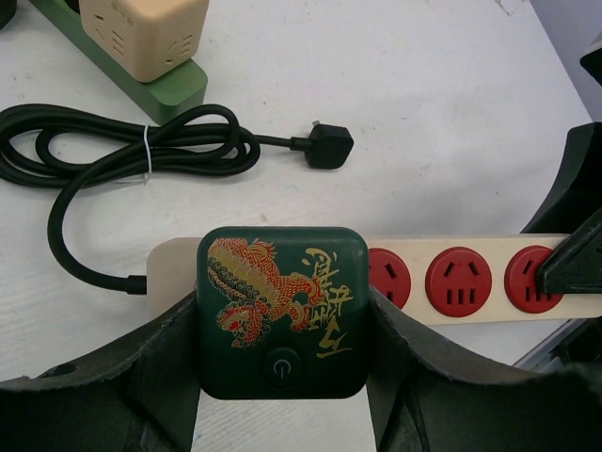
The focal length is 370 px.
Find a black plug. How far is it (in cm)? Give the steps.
Pixel: (326, 148)
Opposite edges: (291, 141), (350, 151)
Apparent span = √((350 − 291)² + (151 − 141)²) = 60 px
Physical span ≈ 5.2 cm
Distance = focal length × physical span / apparent span = 370 × 5.2 / 60 = 32.1 cm
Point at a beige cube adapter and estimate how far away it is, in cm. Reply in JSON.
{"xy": [149, 35], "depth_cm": 20.5}
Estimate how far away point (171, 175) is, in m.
0.268
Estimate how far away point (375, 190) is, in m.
0.347
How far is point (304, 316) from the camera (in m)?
0.113
